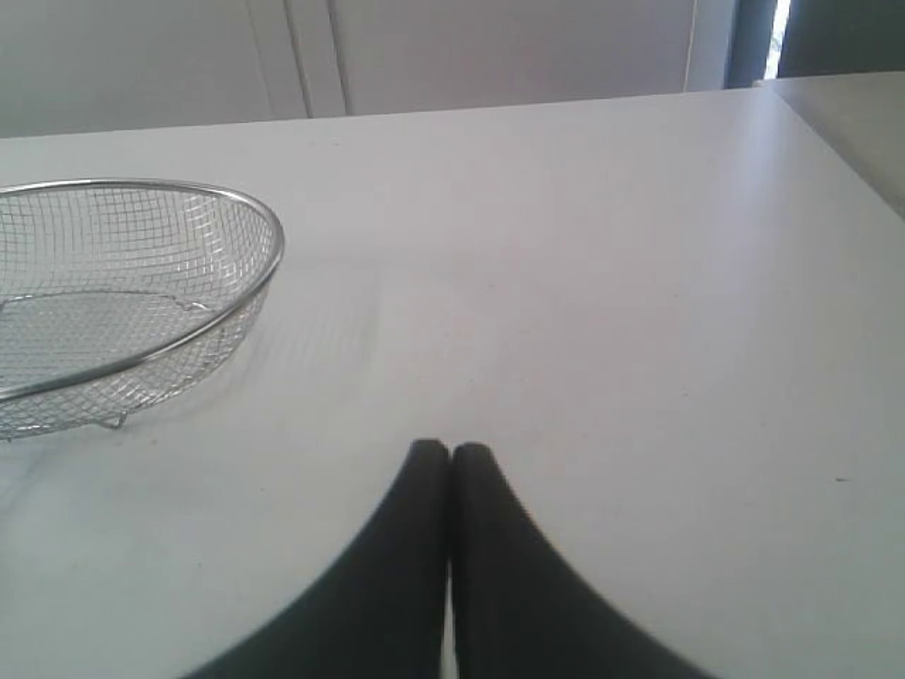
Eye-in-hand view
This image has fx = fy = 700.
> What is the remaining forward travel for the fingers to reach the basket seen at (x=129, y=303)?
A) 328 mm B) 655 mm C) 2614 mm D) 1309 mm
A)
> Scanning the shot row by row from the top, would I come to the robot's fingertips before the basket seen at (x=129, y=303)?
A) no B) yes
A)
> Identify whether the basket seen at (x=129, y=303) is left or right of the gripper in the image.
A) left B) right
A)
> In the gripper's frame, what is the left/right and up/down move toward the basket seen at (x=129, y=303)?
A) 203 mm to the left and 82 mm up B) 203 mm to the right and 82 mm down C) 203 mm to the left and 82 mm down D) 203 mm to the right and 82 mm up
C)
